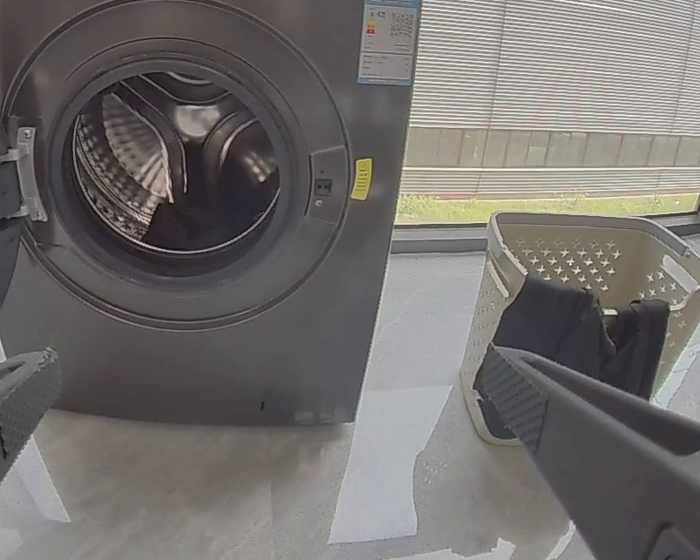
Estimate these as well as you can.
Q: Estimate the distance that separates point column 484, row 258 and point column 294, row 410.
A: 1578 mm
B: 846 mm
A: B
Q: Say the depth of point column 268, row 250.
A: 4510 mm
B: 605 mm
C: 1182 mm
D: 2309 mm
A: B
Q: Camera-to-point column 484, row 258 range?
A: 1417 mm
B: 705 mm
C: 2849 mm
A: A
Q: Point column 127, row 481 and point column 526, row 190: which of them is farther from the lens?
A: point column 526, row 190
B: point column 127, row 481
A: A
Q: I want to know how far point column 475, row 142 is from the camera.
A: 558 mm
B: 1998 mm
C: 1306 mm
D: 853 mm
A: C
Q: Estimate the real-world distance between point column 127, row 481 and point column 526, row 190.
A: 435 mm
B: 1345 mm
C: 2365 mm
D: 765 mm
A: B
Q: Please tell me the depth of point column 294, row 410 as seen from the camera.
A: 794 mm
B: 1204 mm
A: A
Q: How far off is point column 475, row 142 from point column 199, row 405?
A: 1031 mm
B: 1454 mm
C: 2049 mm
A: A
